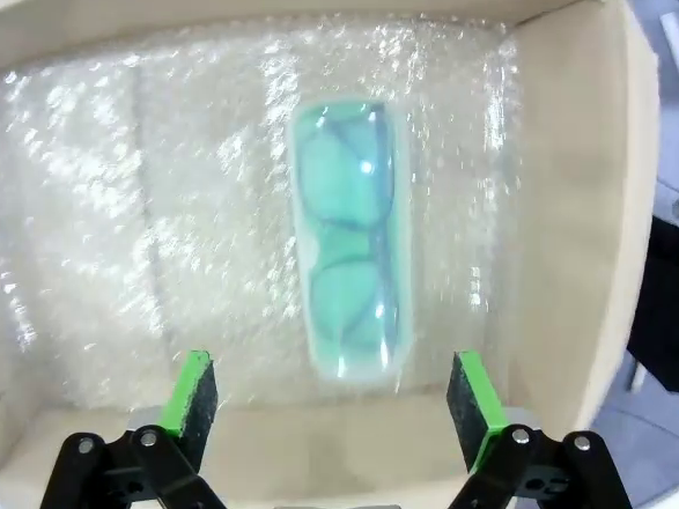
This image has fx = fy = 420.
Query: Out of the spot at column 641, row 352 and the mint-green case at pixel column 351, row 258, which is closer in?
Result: the mint-green case at pixel column 351, row 258
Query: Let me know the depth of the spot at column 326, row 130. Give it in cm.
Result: ~20.5 cm
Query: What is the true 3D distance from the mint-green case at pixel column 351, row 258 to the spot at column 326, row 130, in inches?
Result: ~2.7 in
